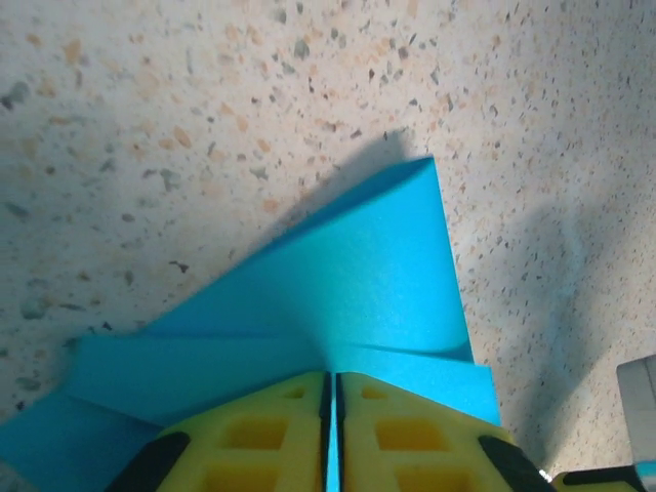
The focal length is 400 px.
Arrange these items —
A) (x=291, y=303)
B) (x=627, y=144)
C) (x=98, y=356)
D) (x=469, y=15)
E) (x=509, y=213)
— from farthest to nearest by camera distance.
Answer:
(x=627, y=144), (x=509, y=213), (x=469, y=15), (x=291, y=303), (x=98, y=356)

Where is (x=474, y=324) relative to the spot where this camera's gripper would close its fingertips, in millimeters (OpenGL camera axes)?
(48, 8, -40)

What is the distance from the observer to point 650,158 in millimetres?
217

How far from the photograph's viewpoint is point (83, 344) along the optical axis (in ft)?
0.205

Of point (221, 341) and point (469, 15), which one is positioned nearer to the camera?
point (221, 341)

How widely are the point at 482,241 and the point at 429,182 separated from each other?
0.040 meters

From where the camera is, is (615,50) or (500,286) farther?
(615,50)

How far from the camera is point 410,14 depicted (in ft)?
0.308

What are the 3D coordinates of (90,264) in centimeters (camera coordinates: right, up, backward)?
(-3.7, -0.3, -6.2)

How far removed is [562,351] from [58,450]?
0.197m

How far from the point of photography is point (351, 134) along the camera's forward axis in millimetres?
89

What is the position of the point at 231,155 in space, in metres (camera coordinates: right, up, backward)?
(-0.018, 0.017, -0.073)

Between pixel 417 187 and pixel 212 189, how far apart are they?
5.0 centimetres

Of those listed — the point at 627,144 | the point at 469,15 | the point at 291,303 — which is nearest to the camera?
the point at 291,303

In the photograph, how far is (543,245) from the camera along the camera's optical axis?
156 millimetres

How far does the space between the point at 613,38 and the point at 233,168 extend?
178 millimetres

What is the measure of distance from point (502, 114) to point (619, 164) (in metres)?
0.110

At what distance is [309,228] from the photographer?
0.085 metres

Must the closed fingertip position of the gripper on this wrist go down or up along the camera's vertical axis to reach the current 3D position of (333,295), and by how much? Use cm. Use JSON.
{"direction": "up", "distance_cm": 2.3}

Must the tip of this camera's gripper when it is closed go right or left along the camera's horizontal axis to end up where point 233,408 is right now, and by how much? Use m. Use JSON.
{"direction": "left", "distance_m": 0.018}

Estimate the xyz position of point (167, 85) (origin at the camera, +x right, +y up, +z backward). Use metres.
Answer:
(-0.026, 0.026, -0.065)

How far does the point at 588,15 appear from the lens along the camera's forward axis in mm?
147

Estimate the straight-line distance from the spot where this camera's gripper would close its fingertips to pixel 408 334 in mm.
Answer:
28

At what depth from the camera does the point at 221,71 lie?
69mm

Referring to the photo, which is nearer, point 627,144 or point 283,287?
point 283,287

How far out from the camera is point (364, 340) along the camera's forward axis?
0.098 m
